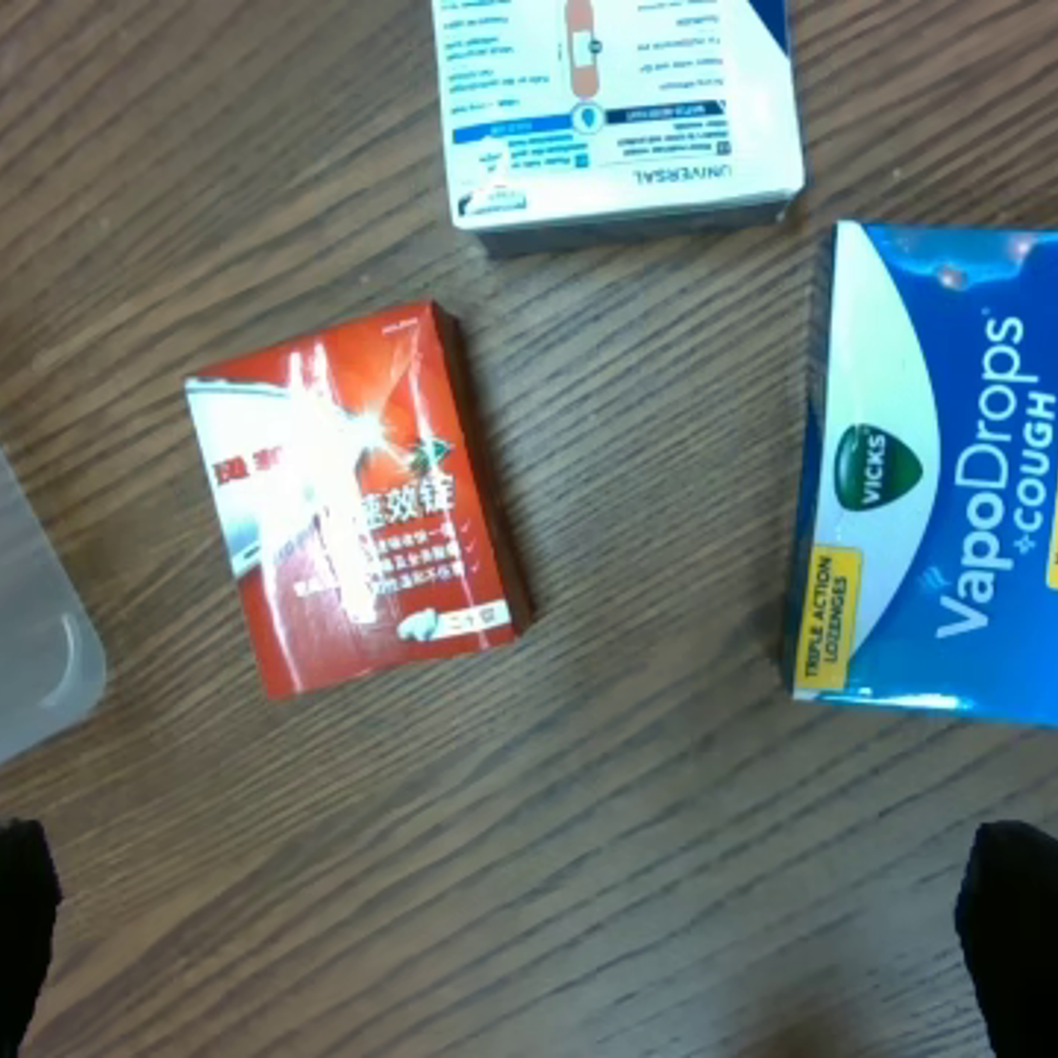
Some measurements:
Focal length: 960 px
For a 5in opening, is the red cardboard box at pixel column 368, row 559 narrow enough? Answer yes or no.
yes
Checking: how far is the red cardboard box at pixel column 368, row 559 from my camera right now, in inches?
9.4in
